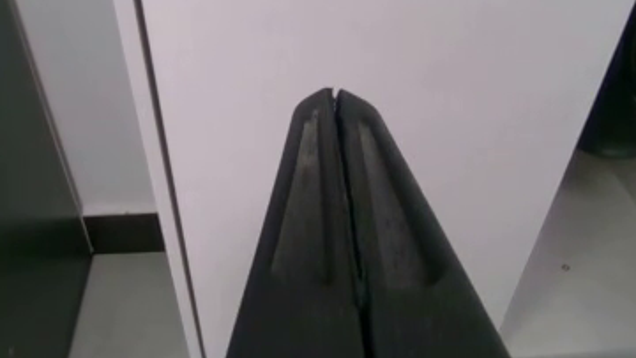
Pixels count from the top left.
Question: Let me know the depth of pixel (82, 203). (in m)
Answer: 0.677 m

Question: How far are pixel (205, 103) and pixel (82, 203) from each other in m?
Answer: 0.454 m

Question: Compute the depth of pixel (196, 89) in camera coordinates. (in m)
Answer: 0.281 m

